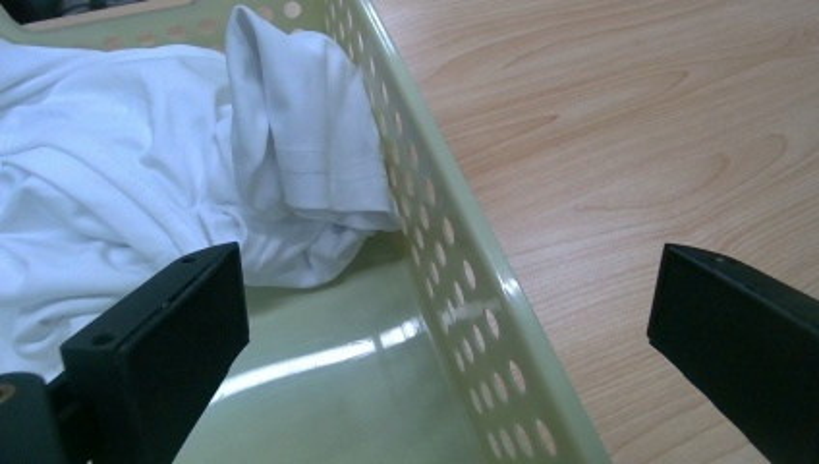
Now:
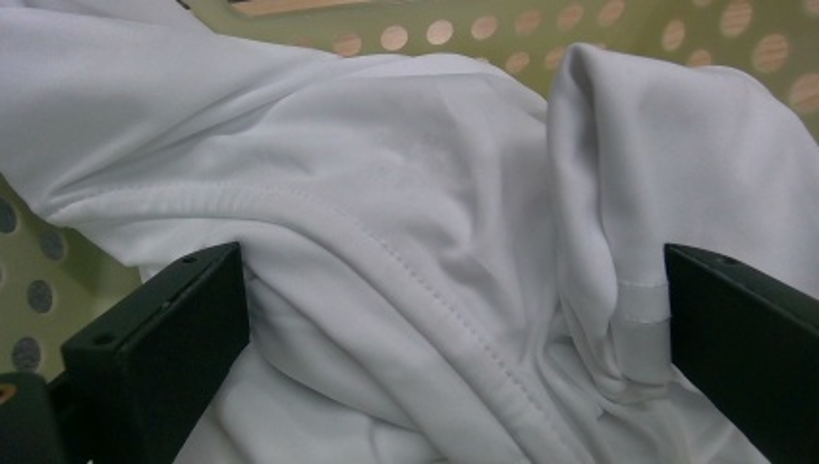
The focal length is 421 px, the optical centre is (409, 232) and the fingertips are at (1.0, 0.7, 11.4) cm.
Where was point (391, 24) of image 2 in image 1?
[142, 28]
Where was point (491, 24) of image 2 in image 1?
[211, 24]
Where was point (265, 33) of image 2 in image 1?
[49, 41]
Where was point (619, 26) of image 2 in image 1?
[303, 18]
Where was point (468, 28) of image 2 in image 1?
[196, 27]
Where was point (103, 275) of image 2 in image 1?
out of view
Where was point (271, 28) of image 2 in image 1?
[52, 37]
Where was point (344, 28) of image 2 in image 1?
[107, 33]
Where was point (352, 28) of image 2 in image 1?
[113, 32]
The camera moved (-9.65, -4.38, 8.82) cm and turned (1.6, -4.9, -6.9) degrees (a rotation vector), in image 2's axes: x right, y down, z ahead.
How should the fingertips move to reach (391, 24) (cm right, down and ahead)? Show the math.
Match in image 1: (142, 28)
Lens distortion: small
Corrected for the turn = (142, 28) rotated by (-1.6, 4.9, 6.9) degrees = (217, 25)
Disparity in x = 217 - 391 = -174 px
Pixels from centre = 217 - 409 = -192 px
Depth = (focal length * move right - pixels from centre * move ahead) / disparity = (421 * (-9.65) - (-192) * 8.82) / (-174) = (-4062.65 - (-1693.44)) / (-174) = -2369.21 / (-174) = 13.6 cm
Right of the camera = (x - centre x) * depth / focal length = (391 - 409) * 13.6 / 421 = -0.6 cm
Down from the camera = (y - centre y) * depth / focal length = (24 - 232) * 13.6 / 421 = -6.7 cm
Offset = (right, down, depth) - fingertips = (-0.6, -6.7, 13.6) - (1.0, 0.7, 11.4) = (-1.6, -7.4, 2.2) cm
Between the fingers? no
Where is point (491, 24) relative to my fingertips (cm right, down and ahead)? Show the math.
Match in image 1: (211, 24)
Lens distortion: small
Corrected for the turn = (211, 24) rotated by (-1.6, 4.9, 6.9) degrees = (280, 26)
Disparity in x = 280 - 491 = -211 px
Pixels from centre = 280 - 409 = -129 px
Depth = (focal length * move right - pixels from centre * move ahead) / disparity = (421 * (-9.65) - (-129) * 8.82) / (-211) = (-4062.65 - (-1137.78)) / (-211) = -2924.87 / (-211) = 13.9 cm
Right of the camera = (x - centre x) * depth / focal length = (491 - 409) * 13.9 / 421 = 2.7 cm
Down from the camera = (y - centre y) * depth / focal length = (24 - 232) * 13.9 / 421 = -6.9 cm
Offset = (right, down, depth) - fingertips = (2.7, -6.9, 13.9) - (1.0, 0.7, 11.4) = (1.7, -7.6, 2.5) cm
Between the fingers? no
